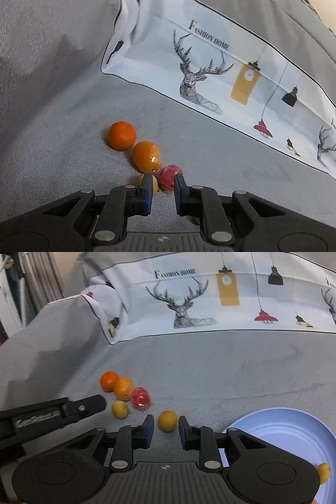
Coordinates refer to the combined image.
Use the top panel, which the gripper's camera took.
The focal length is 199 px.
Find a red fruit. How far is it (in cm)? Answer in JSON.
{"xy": [169, 176], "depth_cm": 23.0}
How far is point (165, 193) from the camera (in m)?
0.238
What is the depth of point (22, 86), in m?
0.113
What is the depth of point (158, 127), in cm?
32.9
